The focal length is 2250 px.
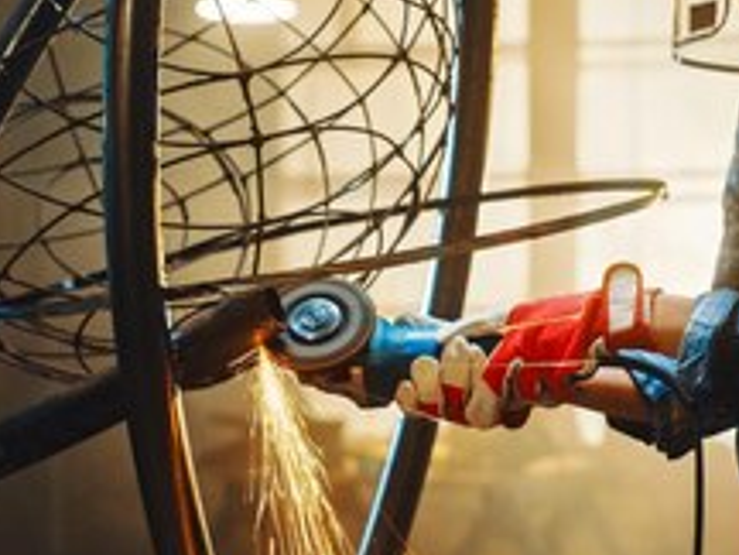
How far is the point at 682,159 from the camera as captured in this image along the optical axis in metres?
9.18

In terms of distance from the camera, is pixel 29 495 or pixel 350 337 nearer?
pixel 350 337

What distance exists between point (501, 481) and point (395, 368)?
664 centimetres

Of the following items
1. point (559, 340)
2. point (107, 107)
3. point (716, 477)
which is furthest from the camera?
point (716, 477)

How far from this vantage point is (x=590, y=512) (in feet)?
27.3

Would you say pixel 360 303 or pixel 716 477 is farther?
pixel 716 477

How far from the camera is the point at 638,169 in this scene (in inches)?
363

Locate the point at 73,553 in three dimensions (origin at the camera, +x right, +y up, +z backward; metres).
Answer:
(-1.24, -1.16, -9.51)

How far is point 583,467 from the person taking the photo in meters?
8.44

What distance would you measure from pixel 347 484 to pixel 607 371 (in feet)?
21.5

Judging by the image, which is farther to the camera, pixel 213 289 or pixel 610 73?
pixel 610 73

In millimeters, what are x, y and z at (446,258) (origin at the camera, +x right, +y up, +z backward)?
(77, 19, -2246)

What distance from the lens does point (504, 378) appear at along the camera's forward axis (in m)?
1.87

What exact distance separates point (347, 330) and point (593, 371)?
0.74ft

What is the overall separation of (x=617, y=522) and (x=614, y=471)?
20 centimetres

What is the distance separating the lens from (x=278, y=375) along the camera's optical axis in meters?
1.92

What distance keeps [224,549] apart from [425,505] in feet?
2.78

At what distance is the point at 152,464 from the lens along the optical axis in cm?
161

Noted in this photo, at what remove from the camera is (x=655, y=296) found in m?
1.97

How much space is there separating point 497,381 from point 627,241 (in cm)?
734

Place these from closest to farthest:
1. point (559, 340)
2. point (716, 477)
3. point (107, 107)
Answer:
point (107, 107) < point (559, 340) < point (716, 477)

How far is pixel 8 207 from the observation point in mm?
9363

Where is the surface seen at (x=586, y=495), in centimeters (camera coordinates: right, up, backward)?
(81, -81, -836)
